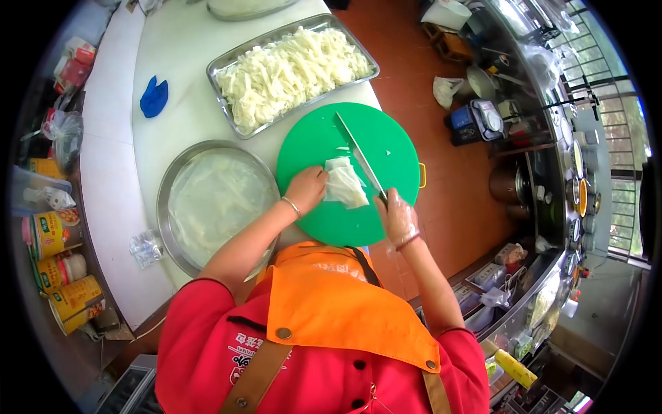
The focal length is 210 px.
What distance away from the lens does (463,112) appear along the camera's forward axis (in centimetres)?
123.5

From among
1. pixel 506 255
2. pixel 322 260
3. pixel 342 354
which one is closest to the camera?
pixel 342 354

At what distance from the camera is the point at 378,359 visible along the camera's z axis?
7.26 inches

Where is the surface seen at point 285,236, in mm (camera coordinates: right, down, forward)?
(-129, 73, 559)

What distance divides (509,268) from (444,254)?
2.121 feet

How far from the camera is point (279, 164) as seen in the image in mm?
551

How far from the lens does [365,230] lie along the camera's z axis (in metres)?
0.593

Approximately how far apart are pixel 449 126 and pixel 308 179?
1448 mm

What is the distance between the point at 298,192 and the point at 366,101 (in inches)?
14.75

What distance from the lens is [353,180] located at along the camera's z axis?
56.9 centimetres

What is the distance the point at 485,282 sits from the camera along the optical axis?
1308 mm

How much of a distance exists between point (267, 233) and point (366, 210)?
285 millimetres

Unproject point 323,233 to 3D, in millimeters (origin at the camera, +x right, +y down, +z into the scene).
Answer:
(-28, 67, 587)

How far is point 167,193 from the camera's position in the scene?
54.1 centimetres

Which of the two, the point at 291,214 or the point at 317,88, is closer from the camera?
the point at 291,214

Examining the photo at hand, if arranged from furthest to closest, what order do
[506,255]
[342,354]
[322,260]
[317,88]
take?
[506,255] > [317,88] > [322,260] > [342,354]

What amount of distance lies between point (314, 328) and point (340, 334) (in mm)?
26

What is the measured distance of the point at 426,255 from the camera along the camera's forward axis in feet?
1.338

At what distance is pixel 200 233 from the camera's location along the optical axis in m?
0.558

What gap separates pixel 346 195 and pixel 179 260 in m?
0.576

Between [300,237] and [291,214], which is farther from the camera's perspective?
[300,237]

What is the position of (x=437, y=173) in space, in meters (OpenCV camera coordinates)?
(0.782, -0.269, 1.441)
